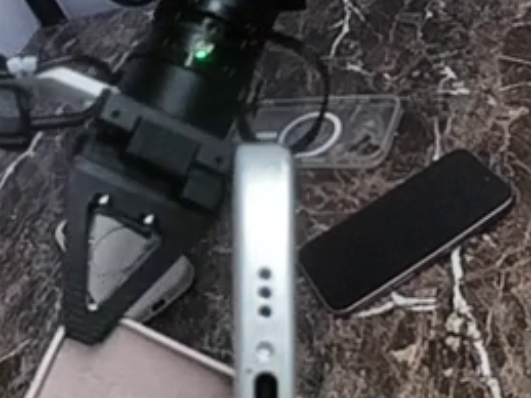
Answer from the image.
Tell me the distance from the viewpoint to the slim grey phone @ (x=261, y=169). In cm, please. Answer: 8.4 centimeters
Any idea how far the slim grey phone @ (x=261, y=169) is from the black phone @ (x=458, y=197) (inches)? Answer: 15.8 inches
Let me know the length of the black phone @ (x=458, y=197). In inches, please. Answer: 5.6 inches
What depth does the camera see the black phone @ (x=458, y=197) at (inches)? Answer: 18.1 inches
